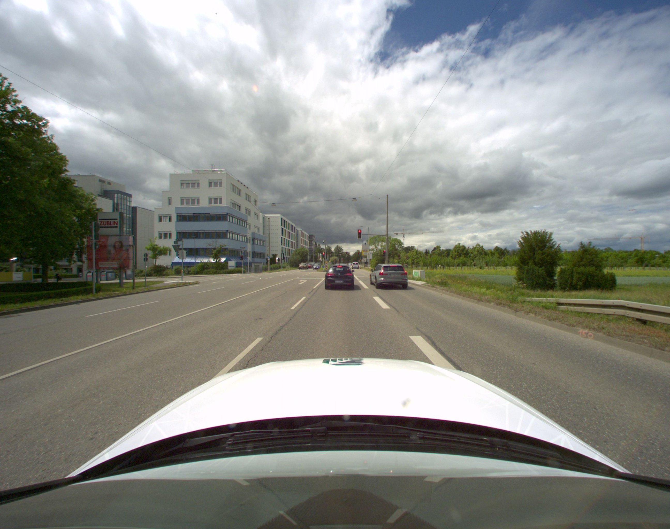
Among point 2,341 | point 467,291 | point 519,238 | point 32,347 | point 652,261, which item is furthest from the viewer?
point 652,261

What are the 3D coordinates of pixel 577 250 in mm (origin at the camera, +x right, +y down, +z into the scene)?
(20714, -1039, 21882)

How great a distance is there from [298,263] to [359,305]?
58.0 metres

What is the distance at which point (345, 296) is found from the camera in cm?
1128

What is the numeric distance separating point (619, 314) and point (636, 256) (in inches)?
3975

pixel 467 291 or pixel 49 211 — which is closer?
pixel 467 291

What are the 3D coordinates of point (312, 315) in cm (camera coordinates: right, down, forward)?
(-79, 152, 735)

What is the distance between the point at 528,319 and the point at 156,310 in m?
11.4

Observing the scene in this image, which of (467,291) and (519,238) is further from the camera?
(519,238)

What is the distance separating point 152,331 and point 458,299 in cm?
1003

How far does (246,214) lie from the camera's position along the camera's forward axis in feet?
213

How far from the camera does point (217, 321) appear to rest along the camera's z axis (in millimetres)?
6733

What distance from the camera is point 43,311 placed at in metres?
9.22

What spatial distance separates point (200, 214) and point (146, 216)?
28995 millimetres

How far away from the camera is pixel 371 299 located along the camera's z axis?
10495 mm

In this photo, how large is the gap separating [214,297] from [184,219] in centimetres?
5357

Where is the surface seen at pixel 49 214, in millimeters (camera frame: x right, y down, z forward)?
(-18557, -3074, 16047)

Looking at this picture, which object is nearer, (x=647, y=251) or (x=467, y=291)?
(x=467, y=291)

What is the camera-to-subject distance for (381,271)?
14.2 m

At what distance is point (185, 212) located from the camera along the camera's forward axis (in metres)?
53.0

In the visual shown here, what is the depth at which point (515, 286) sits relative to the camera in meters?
19.5

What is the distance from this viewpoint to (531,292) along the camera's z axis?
58.3ft

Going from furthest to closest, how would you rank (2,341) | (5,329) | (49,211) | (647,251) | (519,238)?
(647,251) → (519,238) → (49,211) → (5,329) → (2,341)
